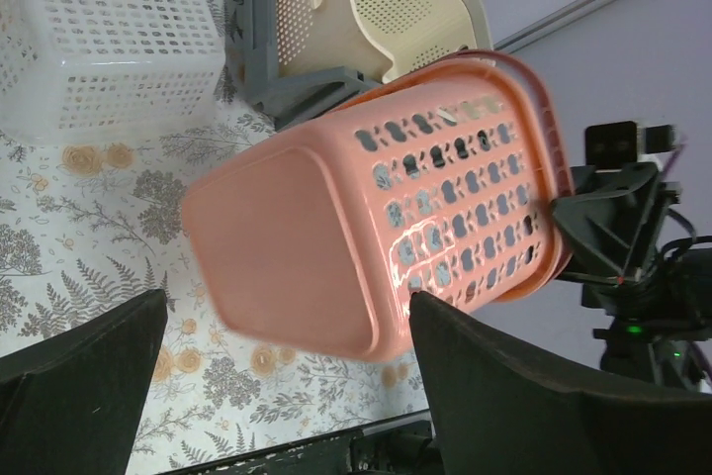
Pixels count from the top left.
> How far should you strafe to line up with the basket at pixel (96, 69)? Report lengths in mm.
Left 181 mm.
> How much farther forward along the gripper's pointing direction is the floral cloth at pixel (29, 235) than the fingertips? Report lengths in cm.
18.9 cm.
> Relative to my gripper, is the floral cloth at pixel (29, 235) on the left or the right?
Left.
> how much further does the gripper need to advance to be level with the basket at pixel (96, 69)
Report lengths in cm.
28.8 cm.
